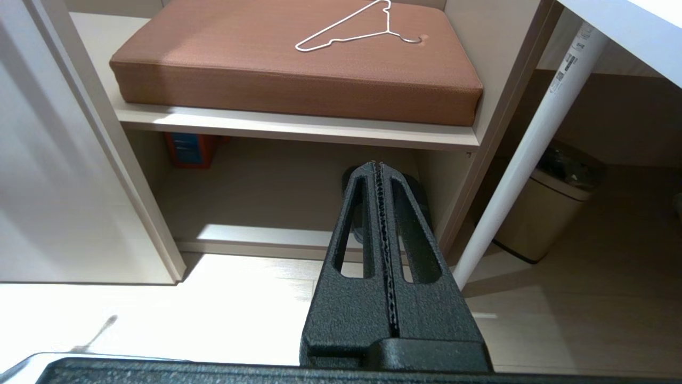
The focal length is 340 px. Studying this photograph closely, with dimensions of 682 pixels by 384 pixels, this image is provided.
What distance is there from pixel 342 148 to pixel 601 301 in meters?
0.865

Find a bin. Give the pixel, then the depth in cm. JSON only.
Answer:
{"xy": [554, 202], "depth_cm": 82.7}

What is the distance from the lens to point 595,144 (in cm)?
125.8

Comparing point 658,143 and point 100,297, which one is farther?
point 658,143

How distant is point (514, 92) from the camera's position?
1.851 ft

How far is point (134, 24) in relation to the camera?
90.5 cm

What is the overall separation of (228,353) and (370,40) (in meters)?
0.753

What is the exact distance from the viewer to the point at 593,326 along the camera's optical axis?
2.803ft

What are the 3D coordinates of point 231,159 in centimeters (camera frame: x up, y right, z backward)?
(10.9, -35.7, -111.2)

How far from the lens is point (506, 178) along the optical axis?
59.6cm

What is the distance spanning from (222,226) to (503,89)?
0.747 metres

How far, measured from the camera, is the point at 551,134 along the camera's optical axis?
1.674 ft

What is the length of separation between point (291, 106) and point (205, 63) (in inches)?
6.65

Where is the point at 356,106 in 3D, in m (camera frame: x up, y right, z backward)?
(0.165, 0.029, -0.663)

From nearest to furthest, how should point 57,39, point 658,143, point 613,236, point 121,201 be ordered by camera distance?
point 57,39, point 121,201, point 613,236, point 658,143

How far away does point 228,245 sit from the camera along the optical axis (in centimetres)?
92.0

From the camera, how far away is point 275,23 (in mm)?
743

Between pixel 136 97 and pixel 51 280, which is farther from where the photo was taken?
pixel 51 280
